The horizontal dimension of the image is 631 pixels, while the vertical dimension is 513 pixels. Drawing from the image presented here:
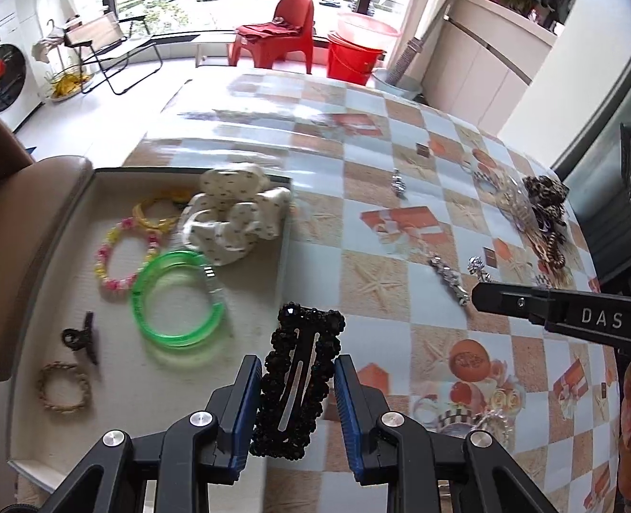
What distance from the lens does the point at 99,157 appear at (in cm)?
103.4

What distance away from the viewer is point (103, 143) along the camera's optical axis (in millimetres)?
1083

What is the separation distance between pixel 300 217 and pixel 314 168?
0.250 ft

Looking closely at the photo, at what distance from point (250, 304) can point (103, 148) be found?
1.386 m

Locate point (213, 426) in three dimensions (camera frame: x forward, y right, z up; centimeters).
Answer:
(6.8, -2.8, -4.6)

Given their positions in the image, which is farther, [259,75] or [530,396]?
[259,75]

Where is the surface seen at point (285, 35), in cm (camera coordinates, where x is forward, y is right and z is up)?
(127.5, -13.8, 121.8)

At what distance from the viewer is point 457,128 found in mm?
450

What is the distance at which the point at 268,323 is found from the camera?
0.223m

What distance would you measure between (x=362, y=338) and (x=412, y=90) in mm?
1845

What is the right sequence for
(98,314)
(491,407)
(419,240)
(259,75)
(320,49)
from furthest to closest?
(320,49), (259,75), (419,240), (491,407), (98,314)

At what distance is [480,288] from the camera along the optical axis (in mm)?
167

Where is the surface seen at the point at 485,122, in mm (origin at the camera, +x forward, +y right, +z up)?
(991, 706, 572)

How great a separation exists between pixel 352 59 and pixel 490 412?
1.717 metres

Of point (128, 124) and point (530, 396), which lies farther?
point (128, 124)

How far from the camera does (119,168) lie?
0.780 ft

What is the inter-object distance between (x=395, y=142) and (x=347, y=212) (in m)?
0.166

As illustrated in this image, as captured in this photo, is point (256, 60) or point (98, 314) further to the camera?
point (256, 60)

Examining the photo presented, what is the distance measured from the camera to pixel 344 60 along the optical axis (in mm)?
1403

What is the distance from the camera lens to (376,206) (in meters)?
0.314

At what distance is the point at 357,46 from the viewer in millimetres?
1314

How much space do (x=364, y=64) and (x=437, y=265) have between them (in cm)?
160.3

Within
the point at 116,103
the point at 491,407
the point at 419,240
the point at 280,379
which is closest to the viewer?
the point at 280,379
